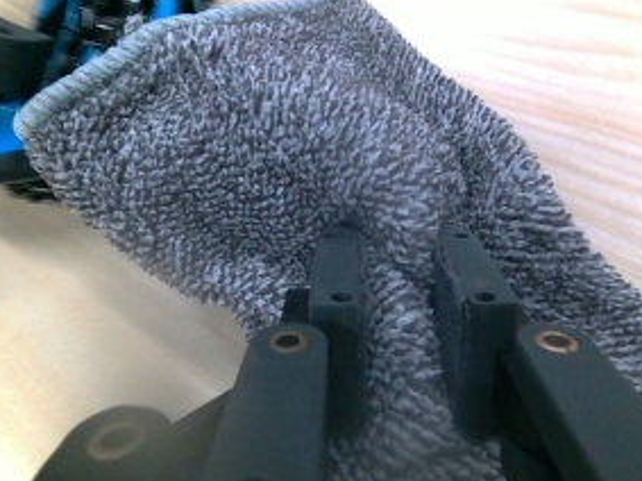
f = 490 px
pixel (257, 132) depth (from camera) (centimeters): 9.6
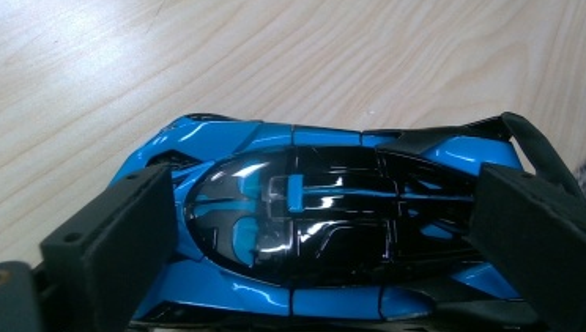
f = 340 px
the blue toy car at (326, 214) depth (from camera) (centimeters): 9.5
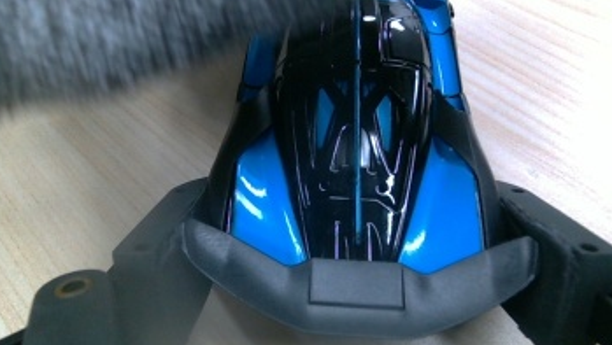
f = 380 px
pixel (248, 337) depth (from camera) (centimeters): 9.4
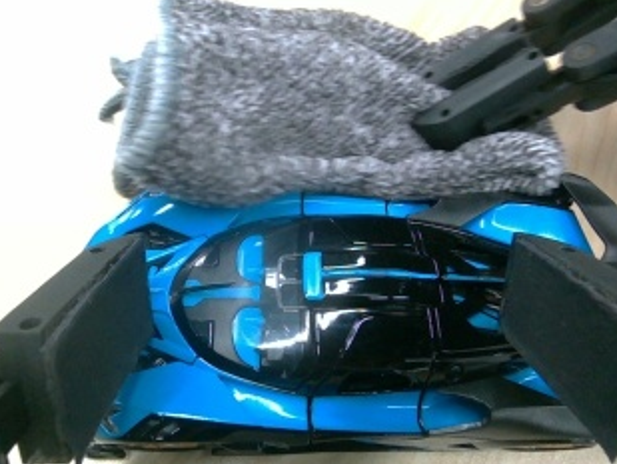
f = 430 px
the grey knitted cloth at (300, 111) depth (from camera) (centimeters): 11.8
